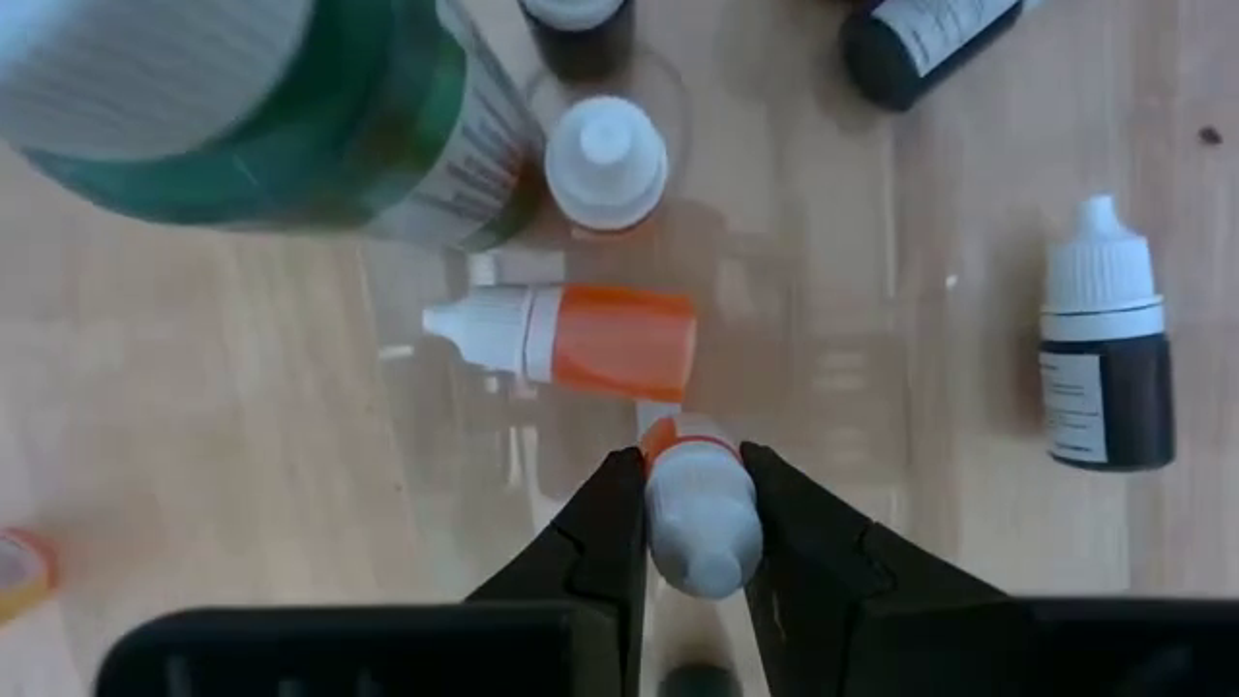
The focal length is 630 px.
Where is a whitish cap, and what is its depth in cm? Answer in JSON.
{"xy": [697, 515], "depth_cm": 7.5}
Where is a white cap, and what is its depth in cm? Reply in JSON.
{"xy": [500, 330], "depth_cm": 11.3}
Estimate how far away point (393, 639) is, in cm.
3.5
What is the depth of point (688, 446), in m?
0.092
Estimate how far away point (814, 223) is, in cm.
12.0
